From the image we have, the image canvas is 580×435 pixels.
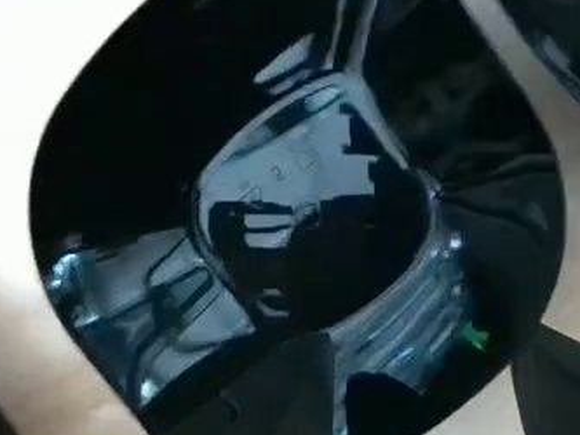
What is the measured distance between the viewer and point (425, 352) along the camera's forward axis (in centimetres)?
11.5

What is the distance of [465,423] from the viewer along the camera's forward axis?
0.12 meters

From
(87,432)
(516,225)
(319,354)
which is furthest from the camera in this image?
(87,432)

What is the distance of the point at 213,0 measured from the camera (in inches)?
4.59

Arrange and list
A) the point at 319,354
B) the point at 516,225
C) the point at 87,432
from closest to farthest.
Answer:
the point at 319,354 < the point at 516,225 < the point at 87,432

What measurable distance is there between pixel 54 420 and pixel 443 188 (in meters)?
0.11

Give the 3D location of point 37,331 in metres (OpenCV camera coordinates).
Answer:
(-0.057, 0.026, 0.137)

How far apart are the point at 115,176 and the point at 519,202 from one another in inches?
3.34

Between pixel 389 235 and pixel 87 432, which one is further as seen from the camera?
pixel 87 432

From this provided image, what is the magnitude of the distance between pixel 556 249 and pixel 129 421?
0.10 metres

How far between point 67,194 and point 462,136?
84mm

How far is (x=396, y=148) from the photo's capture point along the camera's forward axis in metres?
0.12

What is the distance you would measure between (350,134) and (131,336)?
0.07 metres

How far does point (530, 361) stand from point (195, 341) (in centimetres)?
7.1

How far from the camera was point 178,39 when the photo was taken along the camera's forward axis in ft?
0.39

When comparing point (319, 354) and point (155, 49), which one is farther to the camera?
point (155, 49)

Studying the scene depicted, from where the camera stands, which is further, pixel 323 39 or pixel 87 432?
pixel 87 432

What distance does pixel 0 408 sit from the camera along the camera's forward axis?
14.2 cm

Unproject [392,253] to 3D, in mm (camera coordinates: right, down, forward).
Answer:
(22, 8, 117)

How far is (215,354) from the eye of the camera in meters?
0.12

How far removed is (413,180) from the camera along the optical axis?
4.56 inches

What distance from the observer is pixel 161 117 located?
12.3 centimetres

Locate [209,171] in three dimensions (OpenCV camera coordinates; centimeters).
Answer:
(-1.7, -1.0, 12.4)
